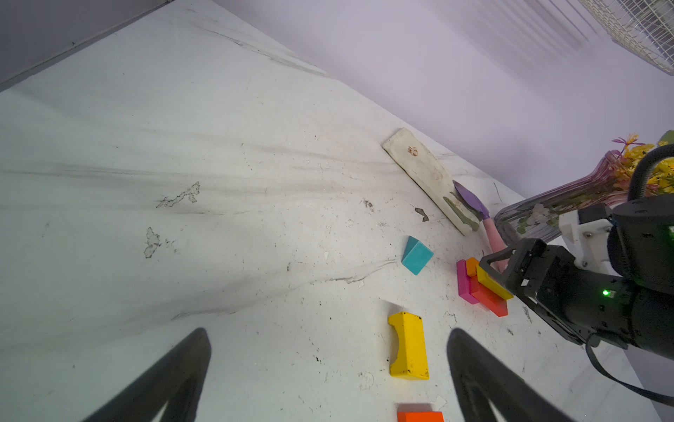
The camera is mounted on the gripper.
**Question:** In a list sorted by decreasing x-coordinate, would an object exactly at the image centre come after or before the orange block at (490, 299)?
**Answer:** After.

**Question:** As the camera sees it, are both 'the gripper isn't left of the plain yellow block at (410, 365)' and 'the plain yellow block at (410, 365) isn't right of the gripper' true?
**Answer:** No.

